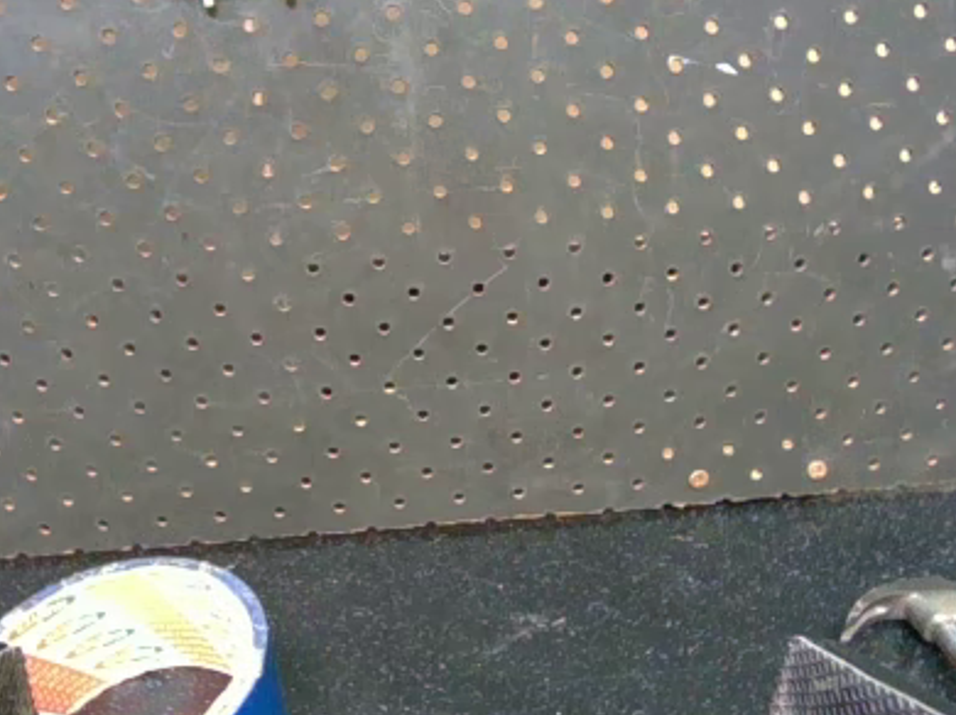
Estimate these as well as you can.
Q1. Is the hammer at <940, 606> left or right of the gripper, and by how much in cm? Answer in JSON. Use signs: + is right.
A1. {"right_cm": 18.2}

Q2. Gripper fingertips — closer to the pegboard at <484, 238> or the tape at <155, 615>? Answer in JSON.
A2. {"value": "tape"}

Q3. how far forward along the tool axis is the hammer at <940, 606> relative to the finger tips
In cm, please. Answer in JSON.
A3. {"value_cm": 14.0}

